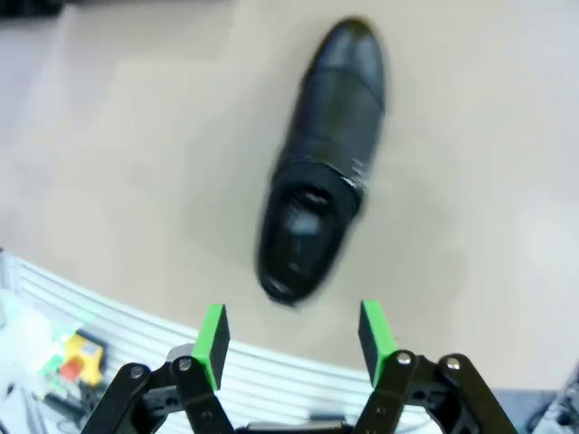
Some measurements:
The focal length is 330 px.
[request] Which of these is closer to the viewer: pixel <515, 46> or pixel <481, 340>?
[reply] Pixel <515, 46>
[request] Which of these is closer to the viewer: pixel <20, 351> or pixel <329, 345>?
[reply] Pixel <329, 345>
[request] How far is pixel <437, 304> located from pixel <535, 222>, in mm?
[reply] 160 mm
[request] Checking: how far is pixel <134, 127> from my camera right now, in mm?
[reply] 322 mm
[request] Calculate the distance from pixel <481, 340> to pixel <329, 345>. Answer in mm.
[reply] 201 mm
